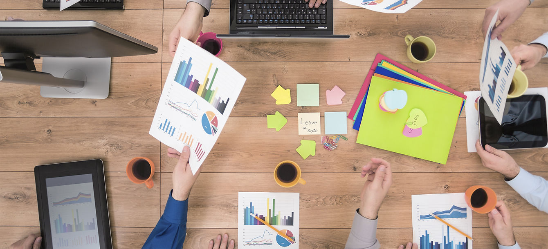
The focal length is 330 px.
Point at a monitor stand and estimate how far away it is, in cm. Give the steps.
Pixel: (77, 72)
Endpoints: (41, 70), (109, 78)
Span in pixels = sqrt((109 - 41)**2 + (78 - 70)**2) = 68 px
Real span ~ 22.9 cm
Depth = focal length * real span / span in pixels = 330 * 22.9 / 68 = 111.1 cm
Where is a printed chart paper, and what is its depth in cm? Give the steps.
Pixel: (196, 102)
Endpoints: (192, 173), (206, 51)
Span in pixels = sqrt((206 - 192)**2 + (173 - 51)**2) = 123 px
Real span ~ 34.9 cm
Depth = focal length * real span / span in pixels = 330 * 34.9 / 123 = 93.6 cm
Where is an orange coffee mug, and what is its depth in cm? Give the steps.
Pixel: (480, 198)
Endpoints: (464, 192), (495, 205)
Span in pixels = sqrt((495 - 464)**2 + (205 - 192)**2) = 34 px
Real span ~ 10.7 cm
Depth = focal length * real span / span in pixels = 330 * 10.7 / 34 = 103.9 cm
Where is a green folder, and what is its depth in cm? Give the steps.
Pixel: (394, 123)
Endpoints: (364, 115), (454, 127)
Span in pixels = sqrt((454 - 364)**2 + (127 - 115)**2) = 91 px
Real span ~ 30.1 cm
Depth = focal length * real span / span in pixels = 330 * 30.1 / 91 = 109.2 cm
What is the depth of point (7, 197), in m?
1.094
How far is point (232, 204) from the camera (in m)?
1.084
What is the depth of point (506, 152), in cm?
107.2
